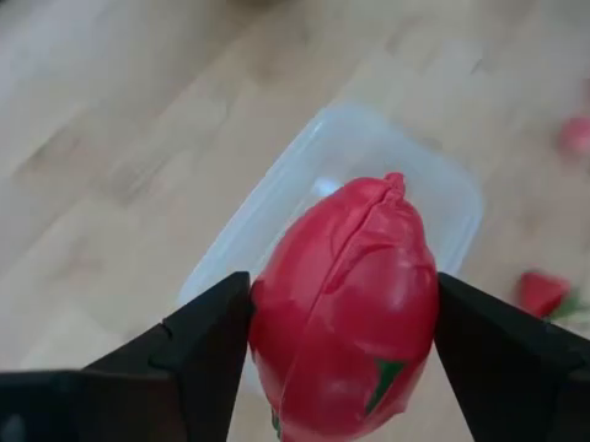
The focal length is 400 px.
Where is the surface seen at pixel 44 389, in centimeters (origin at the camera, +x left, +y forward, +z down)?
(2.2, 3.6, 1.5)

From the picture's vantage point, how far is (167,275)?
10.35 inches

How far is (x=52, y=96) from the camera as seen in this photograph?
296 millimetres

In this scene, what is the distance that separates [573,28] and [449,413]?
36.8cm

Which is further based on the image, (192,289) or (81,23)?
(81,23)

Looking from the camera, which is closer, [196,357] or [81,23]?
[196,357]

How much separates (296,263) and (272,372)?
0.083 ft

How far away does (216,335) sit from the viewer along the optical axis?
7.6 cm

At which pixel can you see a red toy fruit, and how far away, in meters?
[344,307], 0.084 meters

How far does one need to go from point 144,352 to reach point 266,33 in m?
0.322

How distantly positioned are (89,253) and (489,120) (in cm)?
32.0

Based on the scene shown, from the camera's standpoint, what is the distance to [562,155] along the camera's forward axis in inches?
12.61

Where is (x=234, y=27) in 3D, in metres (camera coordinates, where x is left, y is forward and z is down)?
(0.050, 0.331, -0.160)

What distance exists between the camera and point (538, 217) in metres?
0.300

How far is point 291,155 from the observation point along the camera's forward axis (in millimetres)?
297

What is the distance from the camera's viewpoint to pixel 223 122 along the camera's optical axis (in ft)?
0.993

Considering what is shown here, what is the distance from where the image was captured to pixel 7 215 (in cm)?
26.6
